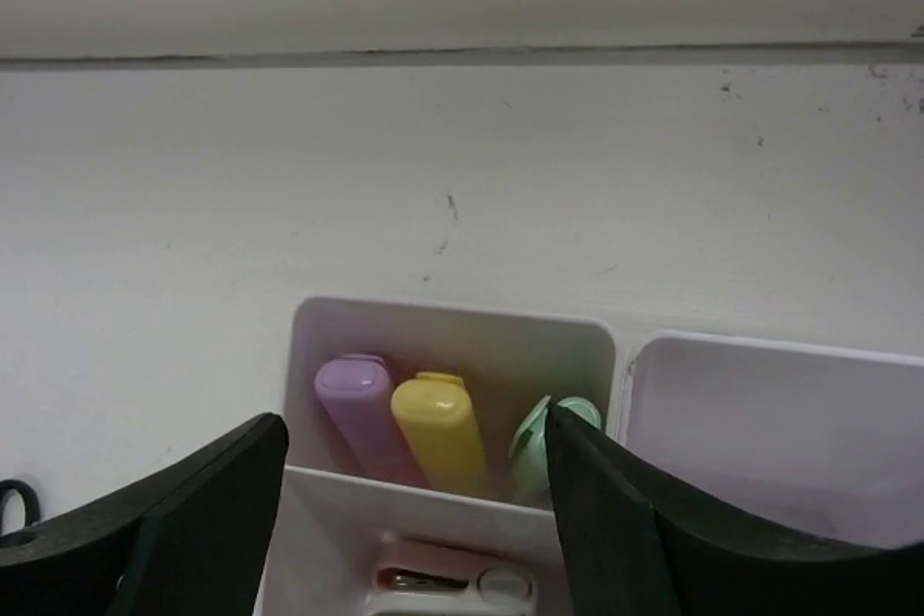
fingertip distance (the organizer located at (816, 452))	13 centimeters
